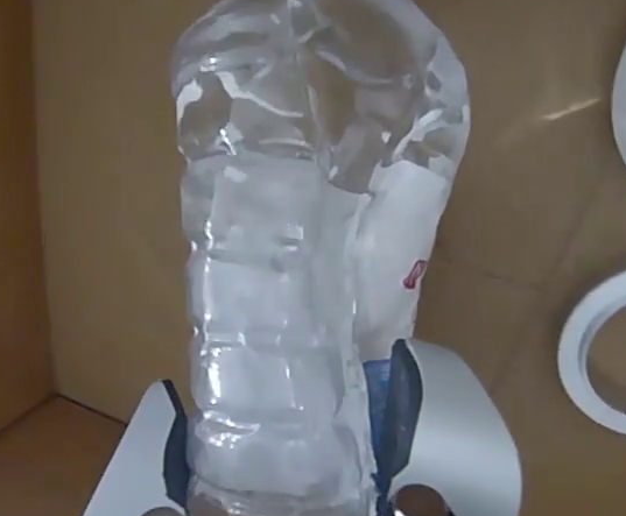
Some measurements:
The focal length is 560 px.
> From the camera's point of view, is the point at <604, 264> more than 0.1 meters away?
Yes.
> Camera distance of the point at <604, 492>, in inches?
7 inches.
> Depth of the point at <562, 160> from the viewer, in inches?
6 inches.
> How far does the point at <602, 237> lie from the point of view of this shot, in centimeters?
15 centimeters.
